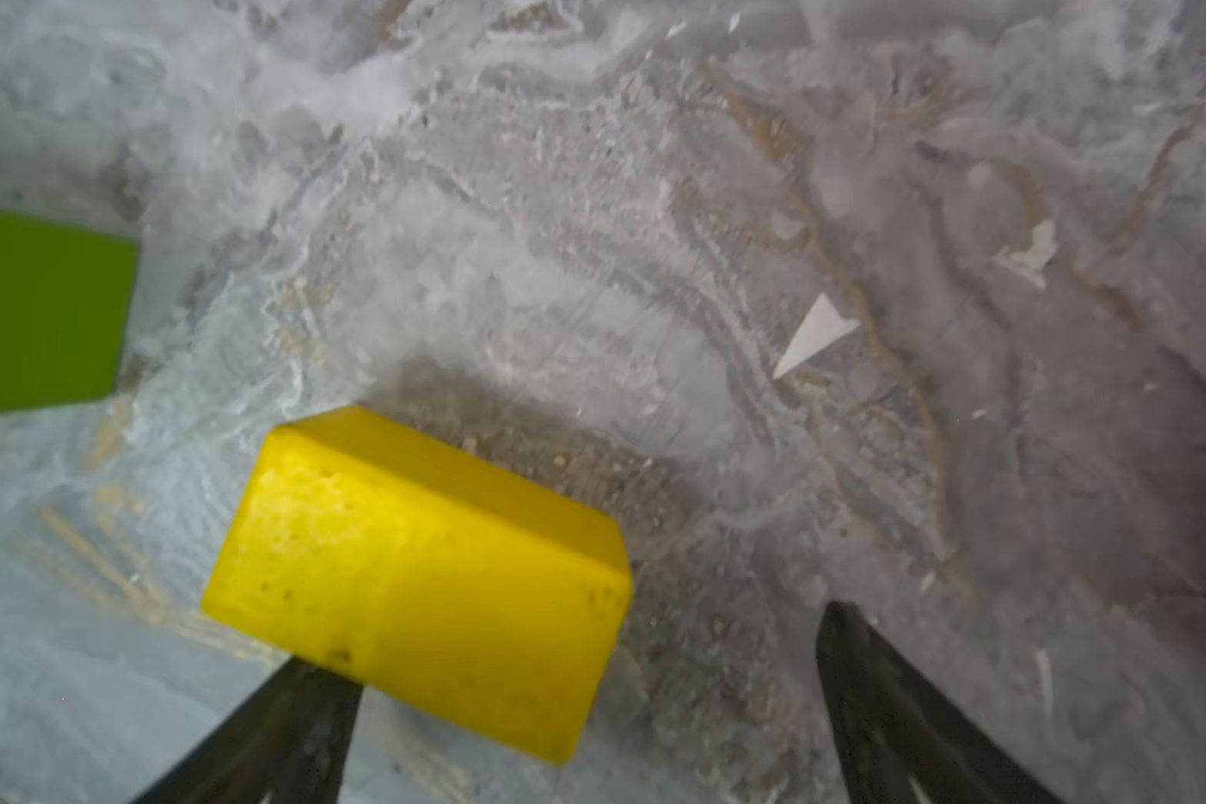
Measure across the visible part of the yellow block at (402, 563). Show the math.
Physical size ≈ 5.4 cm
Edge pixels: (244, 495), (610, 652)
Apparent size = sqrt((610 - 244)^2 + (652 - 495)^2) = 398 px
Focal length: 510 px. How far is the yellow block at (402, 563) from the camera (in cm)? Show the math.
Distance from the camera = focal length * physical size / apparent size = 510 * 5.4 / 398 = 6.9 cm
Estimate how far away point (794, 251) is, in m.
0.106
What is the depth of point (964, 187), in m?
0.107
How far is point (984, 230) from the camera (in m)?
0.107
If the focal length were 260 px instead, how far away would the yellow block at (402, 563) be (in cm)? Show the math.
Distance from the camera = focal length * physical size / apparent size = 260 * 5.4 / 398 = 3.5 cm
